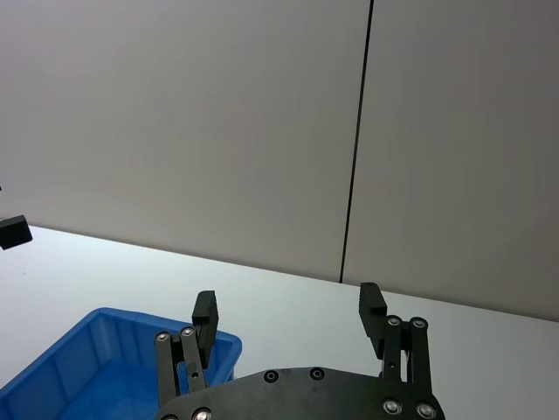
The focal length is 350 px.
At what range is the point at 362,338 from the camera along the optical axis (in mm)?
456

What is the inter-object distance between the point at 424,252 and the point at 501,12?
1.043 ft

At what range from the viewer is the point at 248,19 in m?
0.471

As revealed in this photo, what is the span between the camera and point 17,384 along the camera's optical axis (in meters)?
0.299

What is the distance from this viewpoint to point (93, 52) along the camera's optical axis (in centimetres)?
56.0

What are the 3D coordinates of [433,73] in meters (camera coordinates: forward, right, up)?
(0.429, 0.195, 0.171)

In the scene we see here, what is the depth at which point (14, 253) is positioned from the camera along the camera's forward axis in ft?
2.062

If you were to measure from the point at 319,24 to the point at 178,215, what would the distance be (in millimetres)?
394

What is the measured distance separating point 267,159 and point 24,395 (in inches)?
15.73

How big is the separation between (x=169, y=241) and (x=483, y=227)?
532 millimetres

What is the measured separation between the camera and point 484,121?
43.1cm

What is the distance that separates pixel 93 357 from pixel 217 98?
1.258 ft

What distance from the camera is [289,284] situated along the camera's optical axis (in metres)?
0.560

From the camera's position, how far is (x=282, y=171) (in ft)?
1.771

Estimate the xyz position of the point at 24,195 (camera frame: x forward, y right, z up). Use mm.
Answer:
(738, -548, 32)

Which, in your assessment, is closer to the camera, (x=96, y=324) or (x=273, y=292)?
(x=96, y=324)

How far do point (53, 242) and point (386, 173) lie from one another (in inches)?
24.79

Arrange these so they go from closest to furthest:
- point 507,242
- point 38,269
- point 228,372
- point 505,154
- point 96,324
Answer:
1. point 228,372
2. point 96,324
3. point 505,154
4. point 507,242
5. point 38,269

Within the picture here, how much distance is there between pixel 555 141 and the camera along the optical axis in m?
0.415

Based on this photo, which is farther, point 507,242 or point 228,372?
point 507,242

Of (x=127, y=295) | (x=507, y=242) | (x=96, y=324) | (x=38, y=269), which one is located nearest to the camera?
(x=96, y=324)

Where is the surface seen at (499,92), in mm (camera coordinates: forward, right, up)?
(414, 269, 144)

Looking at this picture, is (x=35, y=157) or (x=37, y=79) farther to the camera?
(x=35, y=157)
